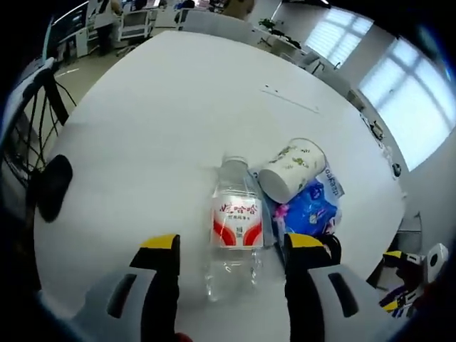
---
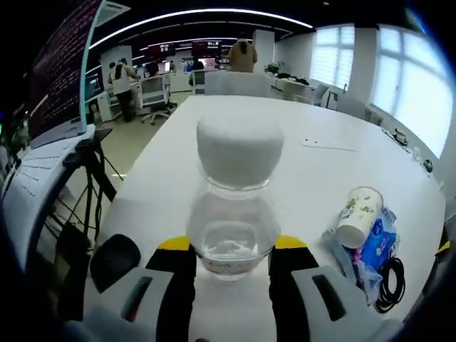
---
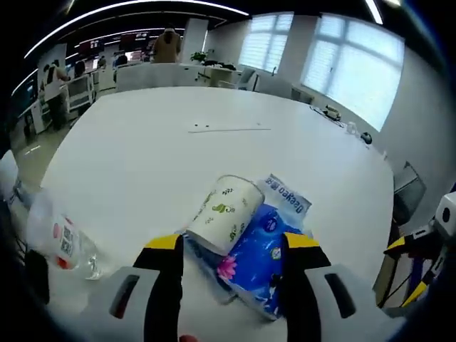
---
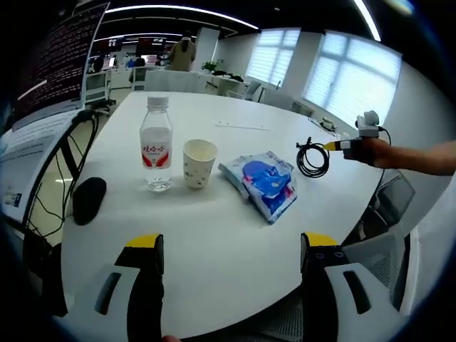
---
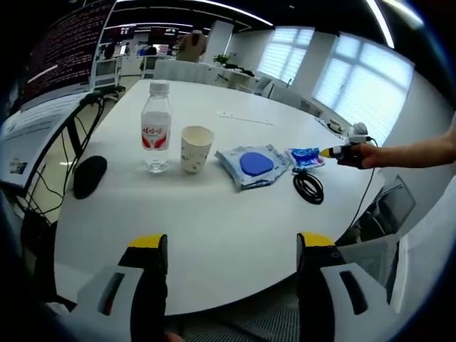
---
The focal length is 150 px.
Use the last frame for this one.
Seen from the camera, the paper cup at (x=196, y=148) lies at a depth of 0.253 meters.
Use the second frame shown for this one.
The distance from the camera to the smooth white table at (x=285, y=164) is 0.323 meters.
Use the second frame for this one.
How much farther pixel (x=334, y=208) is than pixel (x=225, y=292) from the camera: 0.097 meters.
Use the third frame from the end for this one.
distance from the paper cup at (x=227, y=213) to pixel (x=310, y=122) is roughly 0.868 meters
